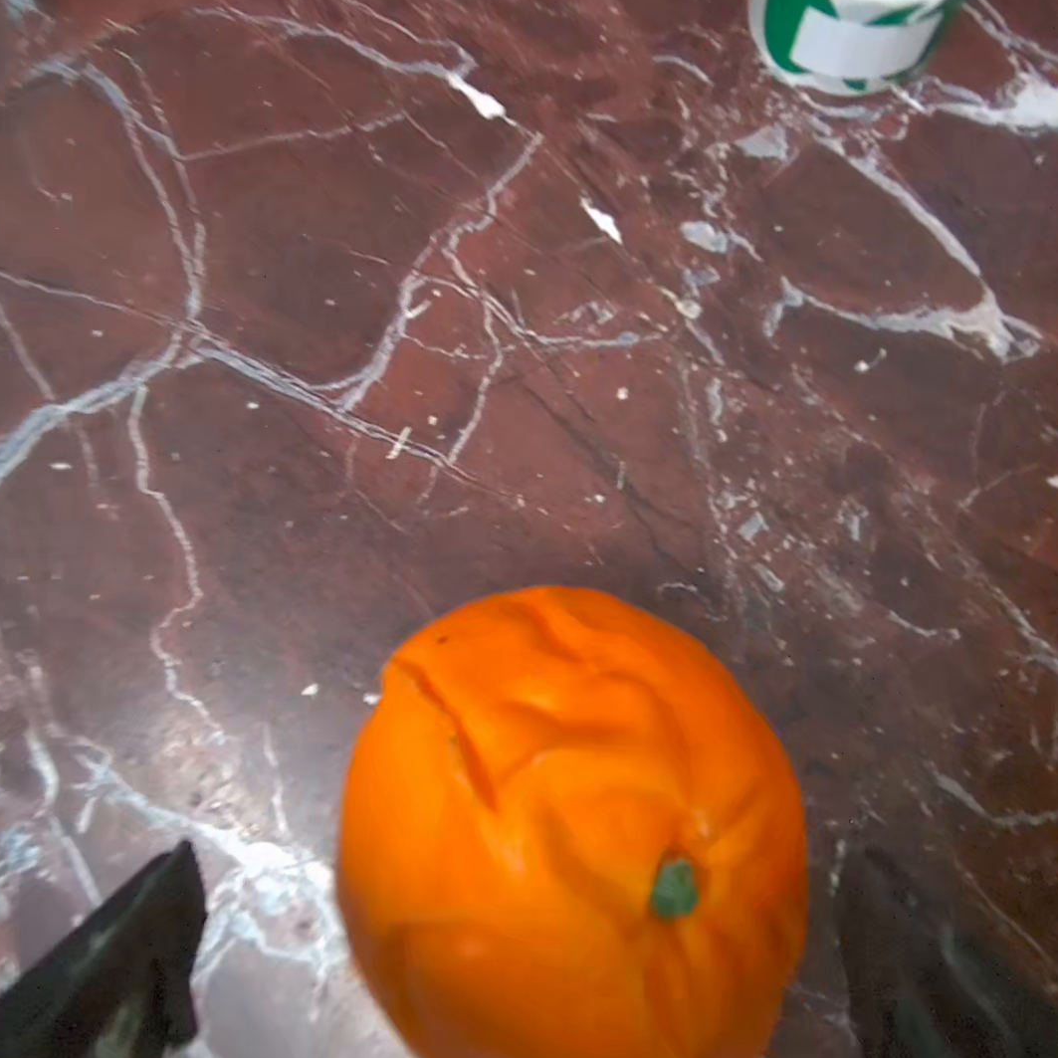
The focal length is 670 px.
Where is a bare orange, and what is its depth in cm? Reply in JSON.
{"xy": [572, 846], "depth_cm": 8.4}
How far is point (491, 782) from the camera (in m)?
0.09
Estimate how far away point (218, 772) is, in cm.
15.9
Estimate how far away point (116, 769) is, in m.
0.16
